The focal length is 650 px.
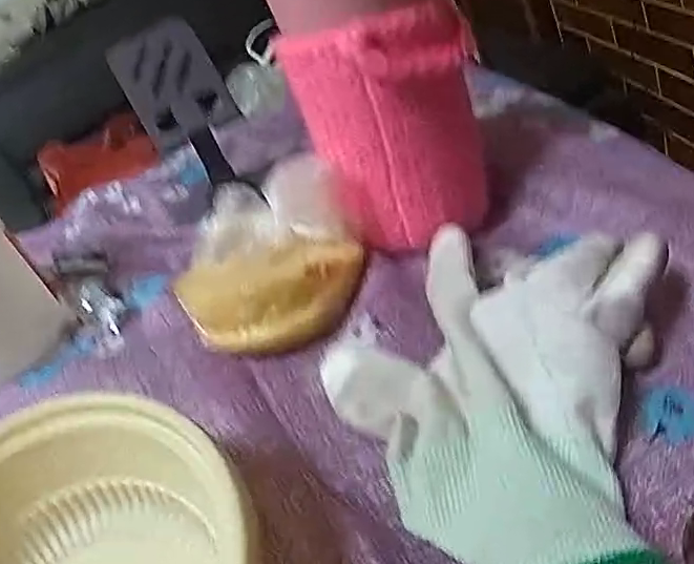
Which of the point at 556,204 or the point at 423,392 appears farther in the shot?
the point at 556,204

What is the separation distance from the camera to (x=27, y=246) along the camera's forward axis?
18.37 inches

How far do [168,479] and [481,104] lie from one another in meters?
0.288

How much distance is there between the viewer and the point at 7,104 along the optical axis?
3.869 ft

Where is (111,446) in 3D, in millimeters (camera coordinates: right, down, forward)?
(-79, 55, 201)

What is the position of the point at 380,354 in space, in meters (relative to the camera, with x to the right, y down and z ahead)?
(0.012, 0.025, 0.224)

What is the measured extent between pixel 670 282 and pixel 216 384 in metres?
0.196

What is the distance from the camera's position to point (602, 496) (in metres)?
0.164

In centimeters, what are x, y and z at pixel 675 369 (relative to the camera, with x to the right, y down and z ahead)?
(11.6, 2.1, 20.2)

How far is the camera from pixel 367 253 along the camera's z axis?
0.306 m

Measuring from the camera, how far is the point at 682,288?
0.222 metres

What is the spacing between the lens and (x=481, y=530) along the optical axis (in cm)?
16.9

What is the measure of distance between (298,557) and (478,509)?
0.200 feet

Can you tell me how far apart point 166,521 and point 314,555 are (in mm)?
52

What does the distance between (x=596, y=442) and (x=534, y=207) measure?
13.7 cm

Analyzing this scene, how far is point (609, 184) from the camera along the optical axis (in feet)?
0.905

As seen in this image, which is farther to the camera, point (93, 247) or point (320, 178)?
point (93, 247)

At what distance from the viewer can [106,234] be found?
1.396ft

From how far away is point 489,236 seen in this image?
0.294m

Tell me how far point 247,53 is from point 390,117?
3.702 feet

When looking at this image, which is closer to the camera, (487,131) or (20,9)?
(487,131)

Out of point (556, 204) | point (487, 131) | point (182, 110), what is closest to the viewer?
point (556, 204)

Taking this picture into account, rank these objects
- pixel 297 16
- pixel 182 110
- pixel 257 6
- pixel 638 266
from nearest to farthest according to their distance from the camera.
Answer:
pixel 638 266 < pixel 297 16 < pixel 182 110 < pixel 257 6
